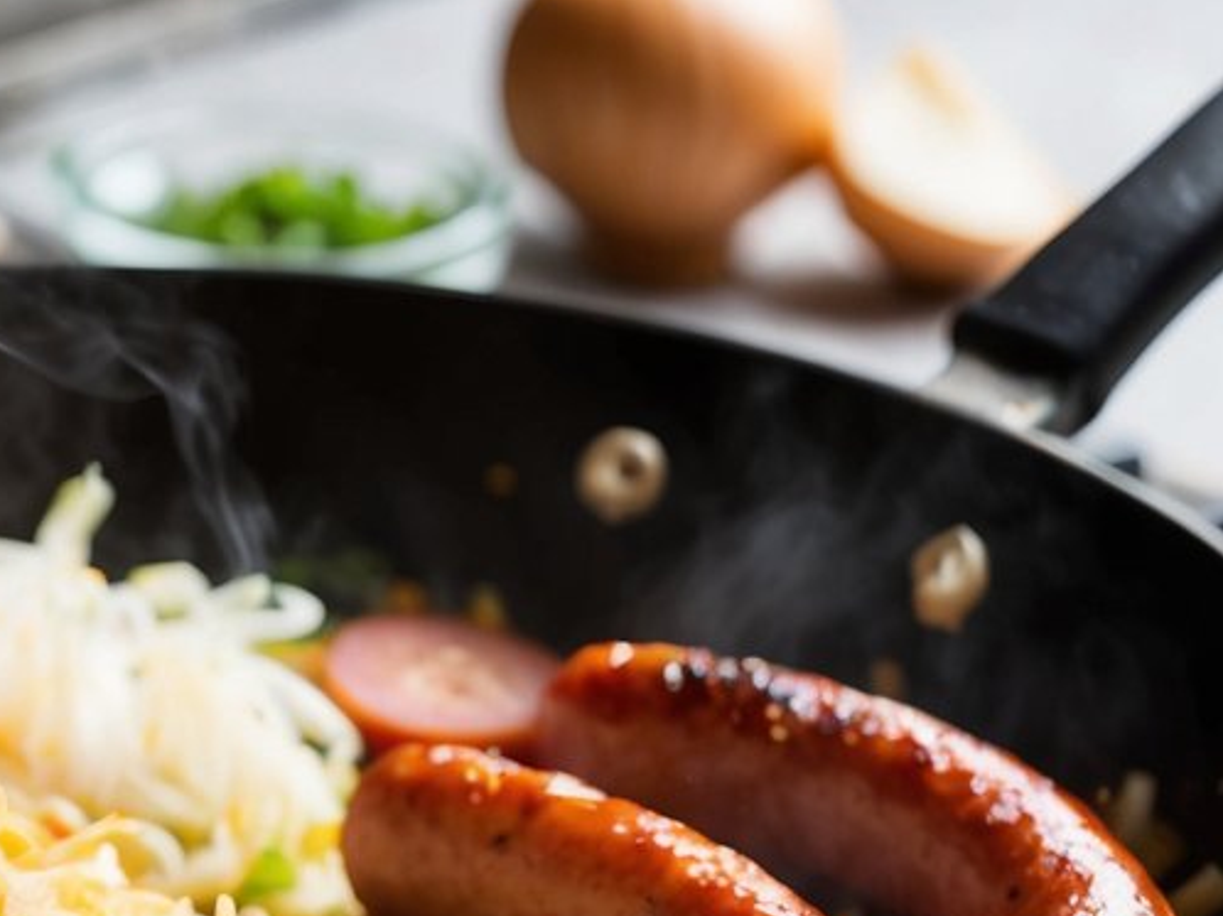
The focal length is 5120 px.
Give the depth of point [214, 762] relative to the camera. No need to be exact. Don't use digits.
Eight hundred forty-seven millimetres.
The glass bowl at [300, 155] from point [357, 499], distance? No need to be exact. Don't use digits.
One hundred fifty-nine millimetres.
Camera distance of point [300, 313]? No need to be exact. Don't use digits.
Nine hundred fourteen millimetres.
